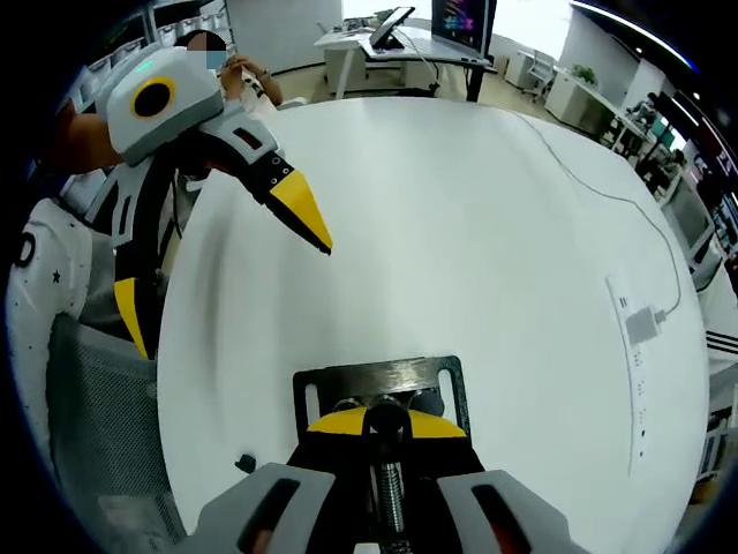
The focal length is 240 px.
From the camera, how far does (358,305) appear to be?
21.1 centimetres

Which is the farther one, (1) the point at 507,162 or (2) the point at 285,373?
(1) the point at 507,162

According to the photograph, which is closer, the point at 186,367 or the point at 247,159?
the point at 247,159

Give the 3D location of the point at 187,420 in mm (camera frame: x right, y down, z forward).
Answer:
(-190, 127, 161)

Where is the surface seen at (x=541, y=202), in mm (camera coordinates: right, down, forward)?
(226, -126, 271)

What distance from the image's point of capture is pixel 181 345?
0.191 meters

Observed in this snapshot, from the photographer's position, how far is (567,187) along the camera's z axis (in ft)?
0.961

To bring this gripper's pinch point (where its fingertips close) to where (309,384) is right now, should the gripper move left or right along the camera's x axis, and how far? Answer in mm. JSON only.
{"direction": "left", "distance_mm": 60}

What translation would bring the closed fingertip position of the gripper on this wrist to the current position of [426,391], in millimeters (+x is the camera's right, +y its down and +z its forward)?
(24, -2, 12)

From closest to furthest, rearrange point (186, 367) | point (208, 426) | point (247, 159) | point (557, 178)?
point (247, 159), point (208, 426), point (186, 367), point (557, 178)

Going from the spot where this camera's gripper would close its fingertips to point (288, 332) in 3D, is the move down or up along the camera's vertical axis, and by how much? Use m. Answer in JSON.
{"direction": "up", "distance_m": 0.027}

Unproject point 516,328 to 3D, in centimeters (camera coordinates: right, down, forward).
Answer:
(12.8, 3.4, 20.3)

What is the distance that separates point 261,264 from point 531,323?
275 mm

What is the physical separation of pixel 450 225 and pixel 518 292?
100mm

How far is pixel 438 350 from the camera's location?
0.643 ft

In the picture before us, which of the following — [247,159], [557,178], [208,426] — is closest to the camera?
[247,159]

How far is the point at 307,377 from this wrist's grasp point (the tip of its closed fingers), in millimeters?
82

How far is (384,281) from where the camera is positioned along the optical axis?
0.221 metres

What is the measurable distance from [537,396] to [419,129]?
397mm

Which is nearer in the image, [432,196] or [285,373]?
[285,373]

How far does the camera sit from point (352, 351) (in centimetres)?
19.5

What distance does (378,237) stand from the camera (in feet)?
0.787

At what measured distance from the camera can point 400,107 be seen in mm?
365

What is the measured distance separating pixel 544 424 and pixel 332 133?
46.7 cm

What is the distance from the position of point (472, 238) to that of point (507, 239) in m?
0.046

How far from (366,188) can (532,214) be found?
21.4 centimetres

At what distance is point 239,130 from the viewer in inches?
4.28
